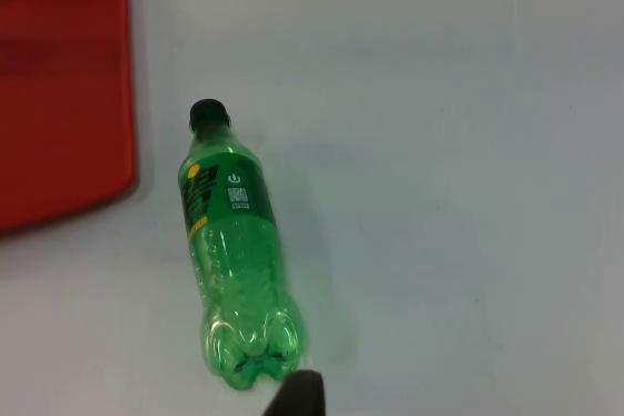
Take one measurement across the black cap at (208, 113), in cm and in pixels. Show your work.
Real span ≈ 2.8 cm
Edge pixels: (190, 116), (225, 111)
Span in the image = √((225 − 190)² + (116 − 111)²) = 35 px
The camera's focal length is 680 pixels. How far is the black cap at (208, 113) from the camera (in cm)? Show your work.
Distance = focal length × real span ÷ span in the image = 680 × 2.8 ÷ 35 = 54.4 cm
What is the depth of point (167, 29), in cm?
67.3
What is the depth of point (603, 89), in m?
0.600
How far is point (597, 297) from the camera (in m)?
0.465
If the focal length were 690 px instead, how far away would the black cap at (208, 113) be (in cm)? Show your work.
Distance = focal length × real span ÷ span in the image = 690 × 2.8 ÷ 35 = 55.2 cm
